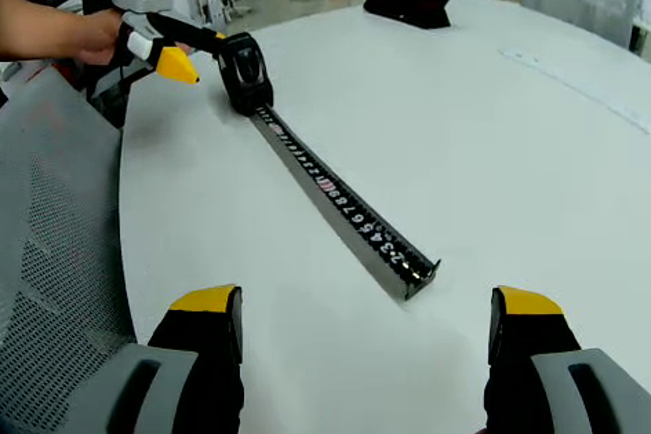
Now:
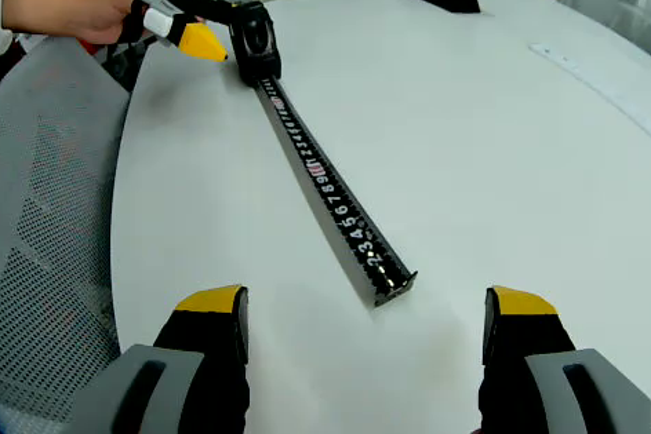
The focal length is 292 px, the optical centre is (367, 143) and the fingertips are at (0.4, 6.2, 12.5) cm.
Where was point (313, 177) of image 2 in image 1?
[326, 192]
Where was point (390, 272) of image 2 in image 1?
[414, 266]
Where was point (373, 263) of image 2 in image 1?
[397, 261]
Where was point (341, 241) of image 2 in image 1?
[363, 246]
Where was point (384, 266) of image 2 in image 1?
[407, 262]
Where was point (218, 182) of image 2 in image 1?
[229, 206]
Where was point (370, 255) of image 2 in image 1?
[393, 254]
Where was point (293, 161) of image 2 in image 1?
[301, 181]
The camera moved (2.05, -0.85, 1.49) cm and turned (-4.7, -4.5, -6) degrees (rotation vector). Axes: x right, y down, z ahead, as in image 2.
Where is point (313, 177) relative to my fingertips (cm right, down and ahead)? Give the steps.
Match in image 1: (326, 192)
Lens distortion: small
Without the rotation = (326, 192) rotated by (4.7, 4.5, 6) degrees = (346, 164)
Shift in x = 346 - 313 = 33 px
Pixels from centre = 346 - 367 = -21 px
Depth = (focal length · move right - pixels from centre · move ahead) / shift = (292 · 2.05 - (-21) · 1.49) / 33 = (598.6 - (-31.29)) / 33 = 629.89 / 33 = 19.1 cm
Right of the camera = (x - centre x) · depth / focal length = (313 - 367) · 19.1 / 292 = -3.5 cm
Down from the camera = (y - centre y) · depth / focal length = (177 - 143) · 19.1 / 292 = 2.2 cm
Offset = (right, down, depth) - fingertips = (-3.5, 2.2, 19.1) - (0.4, 6.2, 12.5) = (-3.9, -4.0, 6.6) cm
Between the fingers? no
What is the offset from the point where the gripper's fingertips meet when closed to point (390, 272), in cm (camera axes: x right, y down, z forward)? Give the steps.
Match in image 1: (414, 266)
Lens distortion: small
Without the rotation = (414, 266) rotated by (4.7, 4.5, 6) degrees = (424, 245)
Shift in x = 424 - 390 = 34 px
Pixels from centre = 424 - 367 = 57 px
Depth = (focal length · move right - pixels from centre · move ahead) / shift = (292 · 2.05 - 57 · 1.49) / 34 = (598.6 - 84.93) / 34 = 513.67 / 34 = 15.1 cm
Right of the camera ≈ 1.3 cm
Down from the camera ≈ 7.1 cm
Offset = (right, down, depth) - fingertips = (1.3, 7.1, 15.1) - (0.4, 6.2, 12.5) = (0.9, 0.9, 2.6) cm
Between the fingers? no
